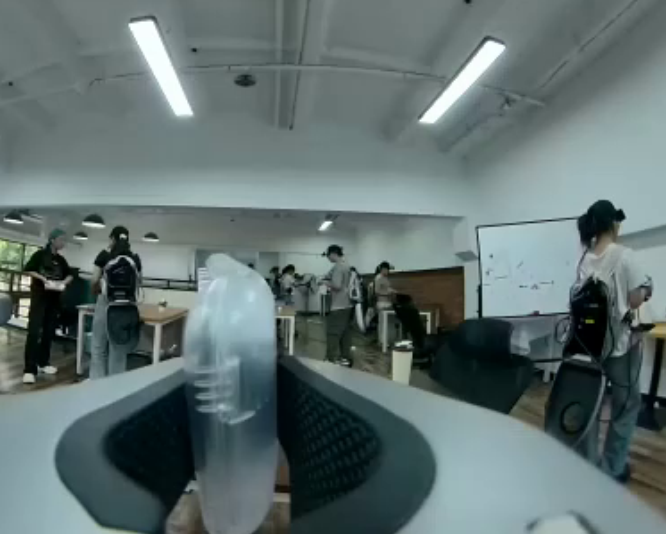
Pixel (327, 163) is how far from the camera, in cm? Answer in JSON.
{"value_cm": 357.9}
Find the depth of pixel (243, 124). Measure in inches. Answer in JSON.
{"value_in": 130.1}
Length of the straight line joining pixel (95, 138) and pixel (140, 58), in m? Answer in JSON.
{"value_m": 1.768}
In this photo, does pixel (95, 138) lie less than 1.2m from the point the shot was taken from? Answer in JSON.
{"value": false}
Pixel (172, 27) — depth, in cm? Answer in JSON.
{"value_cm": 163.1}
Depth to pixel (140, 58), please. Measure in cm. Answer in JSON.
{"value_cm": 190.5}
